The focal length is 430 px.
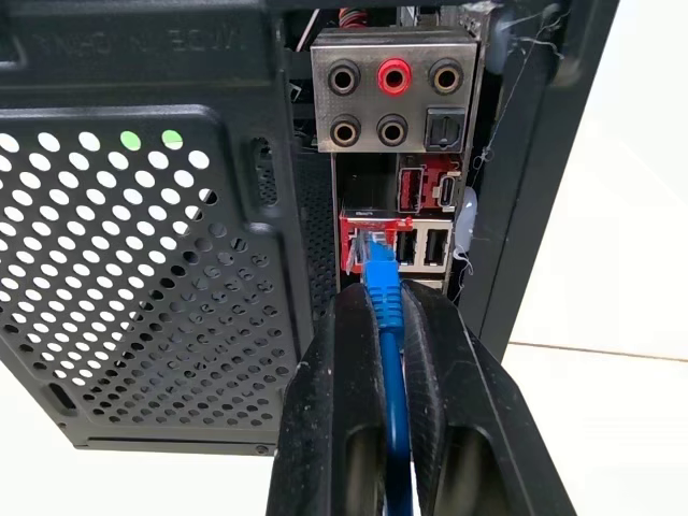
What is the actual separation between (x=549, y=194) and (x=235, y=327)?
104 mm

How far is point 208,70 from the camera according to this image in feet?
0.299

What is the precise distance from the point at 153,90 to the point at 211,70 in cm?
1.5

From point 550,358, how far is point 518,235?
0.479 ft

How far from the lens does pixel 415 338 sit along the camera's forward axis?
76 millimetres

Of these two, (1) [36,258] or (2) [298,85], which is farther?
(1) [36,258]

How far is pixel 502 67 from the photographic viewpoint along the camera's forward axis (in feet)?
0.297

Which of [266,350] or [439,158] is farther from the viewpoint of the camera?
[266,350]

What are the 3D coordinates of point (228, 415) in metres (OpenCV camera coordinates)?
(-0.047, 0.067, 0.179)

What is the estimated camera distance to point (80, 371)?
0.161m

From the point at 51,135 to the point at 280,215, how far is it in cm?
5.8

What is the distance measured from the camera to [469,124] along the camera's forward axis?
0.098 meters

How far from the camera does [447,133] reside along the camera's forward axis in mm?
97

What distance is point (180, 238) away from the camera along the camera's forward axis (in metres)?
0.120

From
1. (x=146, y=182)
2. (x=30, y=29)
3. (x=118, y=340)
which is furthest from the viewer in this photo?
(x=118, y=340)

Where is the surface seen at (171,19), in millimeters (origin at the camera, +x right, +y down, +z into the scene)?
(-34, -48, 85)

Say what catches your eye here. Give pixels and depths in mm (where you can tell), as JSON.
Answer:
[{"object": "round audio jacks", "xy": [393, 75], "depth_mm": 92}, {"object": "red-framed port", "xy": [347, 228], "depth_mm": 119}, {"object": "blue ethernet cable", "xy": [389, 312]}]

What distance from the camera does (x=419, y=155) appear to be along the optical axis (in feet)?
0.347
